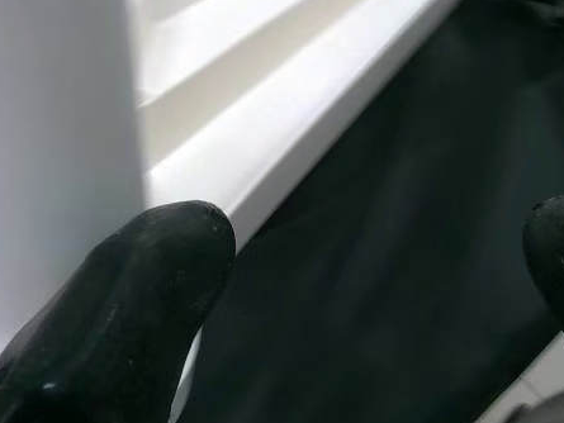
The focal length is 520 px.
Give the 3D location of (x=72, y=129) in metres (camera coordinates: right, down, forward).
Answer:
(-0.029, -0.012, 0.074)

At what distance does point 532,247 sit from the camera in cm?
9.2

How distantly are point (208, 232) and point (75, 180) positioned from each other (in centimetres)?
2.2

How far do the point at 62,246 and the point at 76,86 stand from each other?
0.03 m

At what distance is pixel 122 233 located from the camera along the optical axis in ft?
0.25

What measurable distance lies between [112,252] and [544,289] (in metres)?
0.07

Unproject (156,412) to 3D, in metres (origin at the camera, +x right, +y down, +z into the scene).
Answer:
(-0.016, 0.026, 0.071)

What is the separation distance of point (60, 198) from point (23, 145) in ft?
0.03

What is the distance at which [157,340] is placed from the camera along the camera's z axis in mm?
71

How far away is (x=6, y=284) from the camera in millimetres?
86

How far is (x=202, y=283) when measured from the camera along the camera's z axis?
85 mm

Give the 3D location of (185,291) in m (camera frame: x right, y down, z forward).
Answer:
(-0.014, 0.012, 0.080)

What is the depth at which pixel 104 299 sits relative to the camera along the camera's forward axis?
0.213 feet

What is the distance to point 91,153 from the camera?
0.08 metres

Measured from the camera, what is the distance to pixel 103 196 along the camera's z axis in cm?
8.4

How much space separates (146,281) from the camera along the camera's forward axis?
0.230 ft
